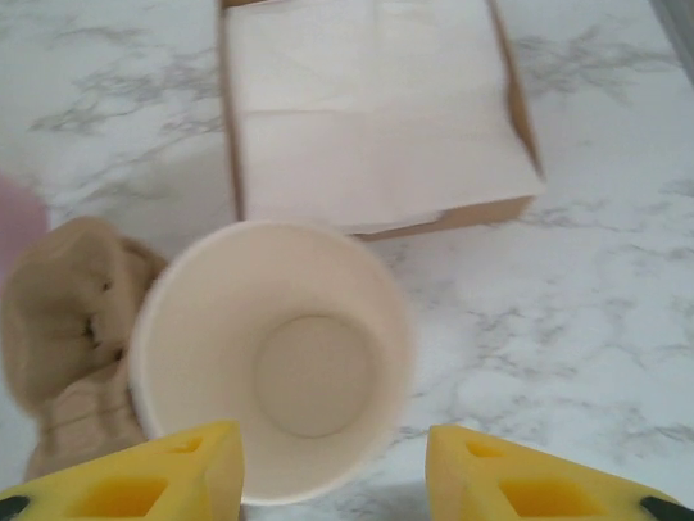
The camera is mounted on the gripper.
farther from lens, the surface at (10, 497) or the surface at (178, 131)	the surface at (178, 131)
the surface at (408, 64)/the surface at (109, 236) farther from lens	the surface at (408, 64)
farther from camera (the surface at (82, 321) vs the surface at (169, 122))	the surface at (169, 122)
the surface at (62, 122) depth (from camera)	42.8 cm
